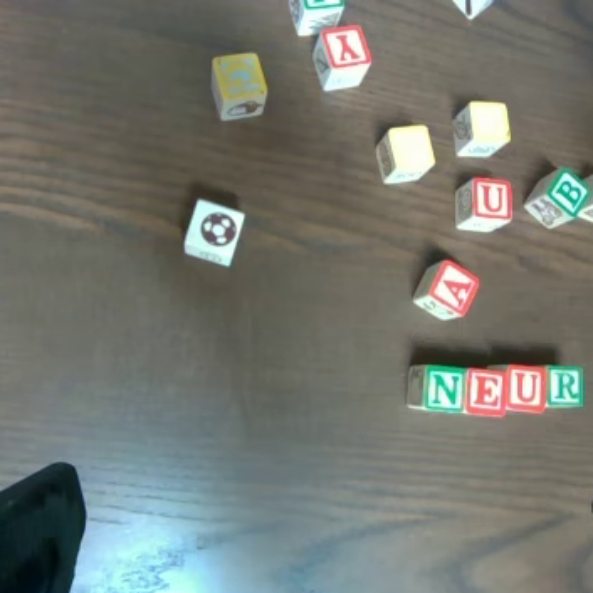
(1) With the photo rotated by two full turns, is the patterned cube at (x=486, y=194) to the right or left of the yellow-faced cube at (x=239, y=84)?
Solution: Right.
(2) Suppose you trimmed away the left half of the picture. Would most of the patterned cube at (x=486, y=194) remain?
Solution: Yes.
